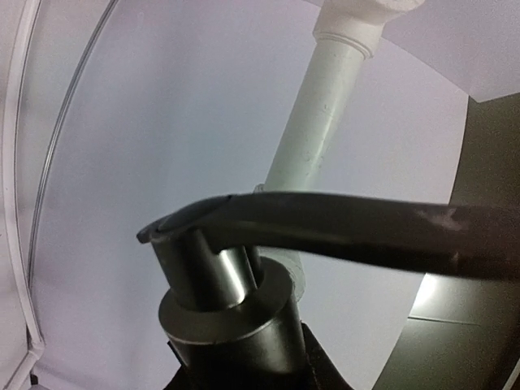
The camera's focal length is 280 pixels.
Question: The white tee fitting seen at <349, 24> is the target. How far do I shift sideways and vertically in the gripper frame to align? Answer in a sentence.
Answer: Move the gripper 0.043 metres right and 0.111 metres up.

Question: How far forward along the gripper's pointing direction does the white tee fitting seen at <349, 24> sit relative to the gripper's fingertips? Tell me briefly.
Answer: Around 0.073 metres to go.

